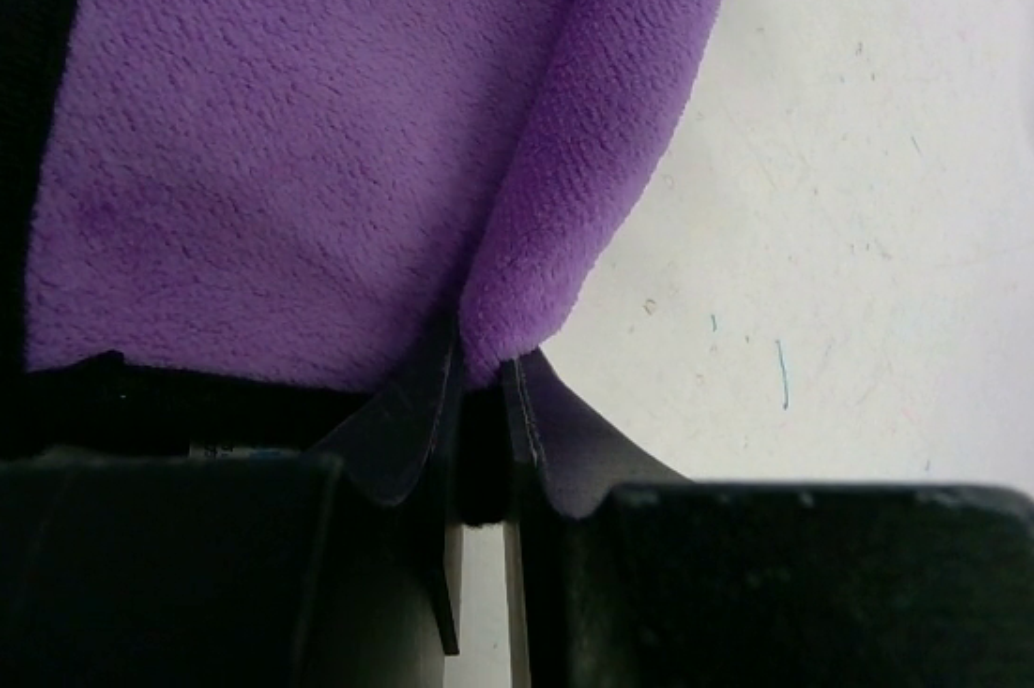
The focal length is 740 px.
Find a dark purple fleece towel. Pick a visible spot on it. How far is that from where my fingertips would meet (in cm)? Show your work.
Where the fingertips would meet: pixel (483, 338), depth: about 14.9 cm
Dark purple fleece towel: pixel (389, 36), depth: about 14.5 cm
Ahead = object depth - fingertip depth = 14.5 - 14.9 = -0.4 cm
Right of the fingertips: about -1.8 cm
Down from the fingertips: about -6.0 cm
Straight-line distance = sqrt(ahead^2 + right^2 + down^2) = sqrt((-0.4)^2 + (-1.8)^2 + (-6.0)^2) = 6.3 cm
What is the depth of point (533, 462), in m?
0.08
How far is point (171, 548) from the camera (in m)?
0.03
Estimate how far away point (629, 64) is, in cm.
14.7
